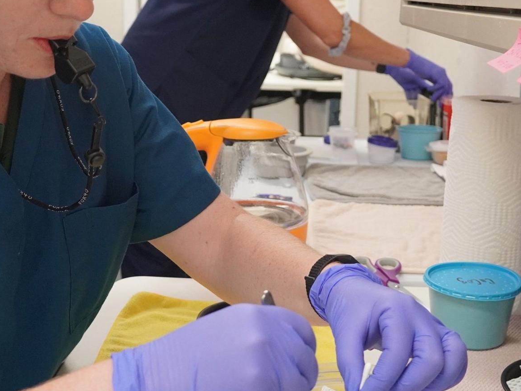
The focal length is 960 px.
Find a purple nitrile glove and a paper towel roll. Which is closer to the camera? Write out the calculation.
Purple nitrile glove: pixel (214, 378), depth ≈ 68.2 cm
Paper towel roll: pixel (493, 185), depth ≈ 115.9 cm
Comparison: 68.2 < 115.9
Closer: purple nitrile glove
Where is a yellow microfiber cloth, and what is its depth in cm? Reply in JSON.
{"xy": [168, 319], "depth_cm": 110.9}
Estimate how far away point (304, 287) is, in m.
0.94
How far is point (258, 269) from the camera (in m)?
0.98
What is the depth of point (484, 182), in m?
1.16
